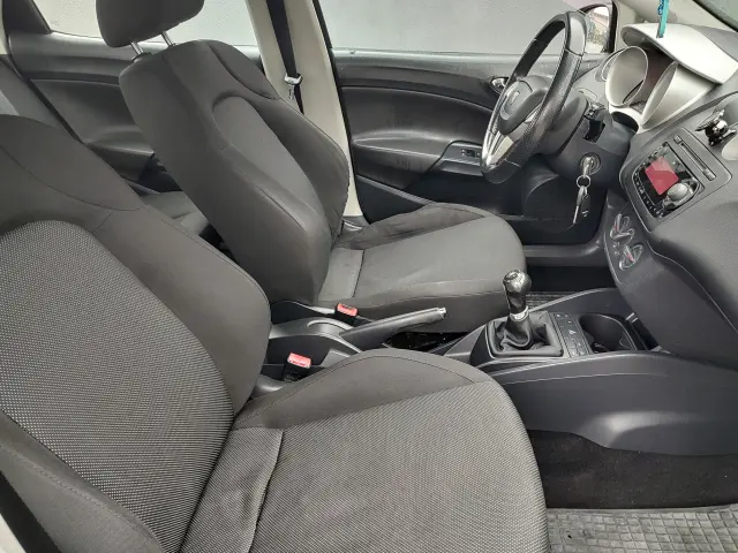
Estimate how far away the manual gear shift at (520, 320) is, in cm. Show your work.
Edges: (517, 270), (517, 358)
Actual span ≈ 15.6 cm
Apparent span = 358 - 270 = 88 px
Focal length ≈ 490 px
Distance = focal length * actual span / apparent span = 490 * 15.6 / 88 = 86.9 cm
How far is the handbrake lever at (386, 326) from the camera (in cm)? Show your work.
Edges: (348, 342), (446, 311)
Actual span ≈ 18.6 cm
Apparent span = sqrt((446 - 348)^2 + (342 - 311)^2) = 103 px
Distance = focal length * actual span / apparent span = 490 * 18.6 / 103 = 88.5 cm
